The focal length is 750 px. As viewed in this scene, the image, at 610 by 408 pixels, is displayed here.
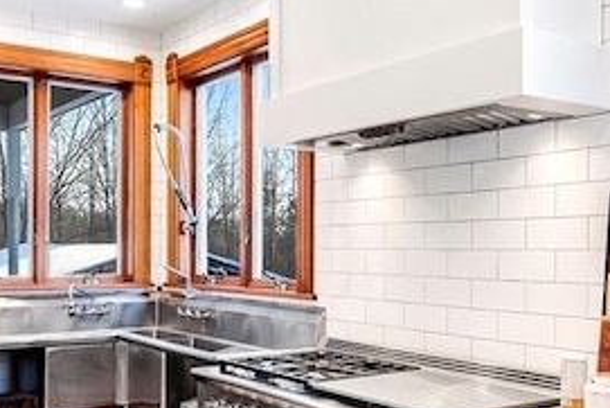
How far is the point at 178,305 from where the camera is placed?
431 centimetres

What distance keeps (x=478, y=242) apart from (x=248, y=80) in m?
1.79

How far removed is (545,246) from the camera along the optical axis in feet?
8.16

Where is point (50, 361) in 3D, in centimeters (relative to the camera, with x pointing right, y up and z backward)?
(-127, -79, -354)

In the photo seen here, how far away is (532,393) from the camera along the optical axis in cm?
231

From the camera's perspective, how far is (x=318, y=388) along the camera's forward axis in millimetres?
2327

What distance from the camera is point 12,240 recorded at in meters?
4.12

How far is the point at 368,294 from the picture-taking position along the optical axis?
3123 mm

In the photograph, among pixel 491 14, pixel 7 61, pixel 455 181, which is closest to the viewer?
pixel 491 14

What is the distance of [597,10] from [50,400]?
9.35 feet

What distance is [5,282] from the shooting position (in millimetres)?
4013

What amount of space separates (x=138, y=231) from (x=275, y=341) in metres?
1.37

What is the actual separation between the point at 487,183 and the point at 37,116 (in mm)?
2698

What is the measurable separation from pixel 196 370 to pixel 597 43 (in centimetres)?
170

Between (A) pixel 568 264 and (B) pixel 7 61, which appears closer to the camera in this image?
(A) pixel 568 264

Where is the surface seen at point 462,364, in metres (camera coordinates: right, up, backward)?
(0.54, -0.56, -2.68)

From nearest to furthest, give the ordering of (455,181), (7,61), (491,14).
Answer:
1. (491,14)
2. (455,181)
3. (7,61)

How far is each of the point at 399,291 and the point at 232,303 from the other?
1210 mm

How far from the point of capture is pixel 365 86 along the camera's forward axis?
2530 mm

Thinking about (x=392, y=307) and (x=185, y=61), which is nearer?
(x=392, y=307)

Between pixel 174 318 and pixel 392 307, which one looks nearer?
pixel 392 307

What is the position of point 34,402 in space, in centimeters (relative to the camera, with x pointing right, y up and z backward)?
(-142, -104, -371)

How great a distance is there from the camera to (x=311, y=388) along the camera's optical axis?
7.78 feet
